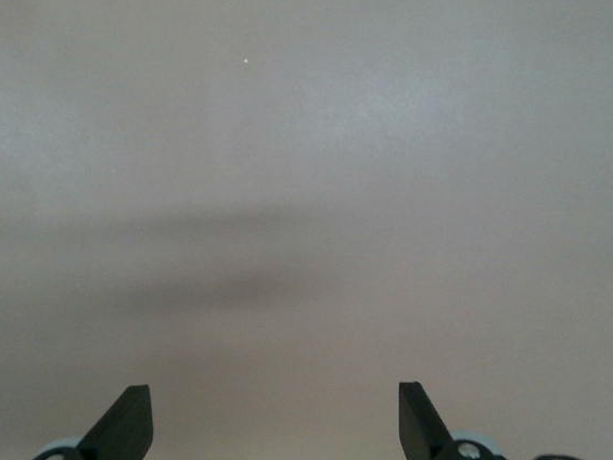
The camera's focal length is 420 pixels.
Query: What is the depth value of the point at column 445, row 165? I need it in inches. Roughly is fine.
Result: roughly 22 inches
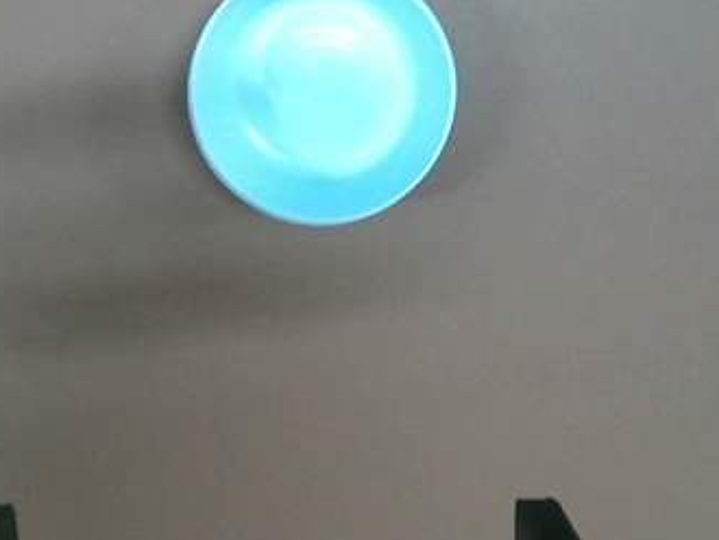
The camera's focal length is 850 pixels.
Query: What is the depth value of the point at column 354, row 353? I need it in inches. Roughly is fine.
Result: roughly 18 inches
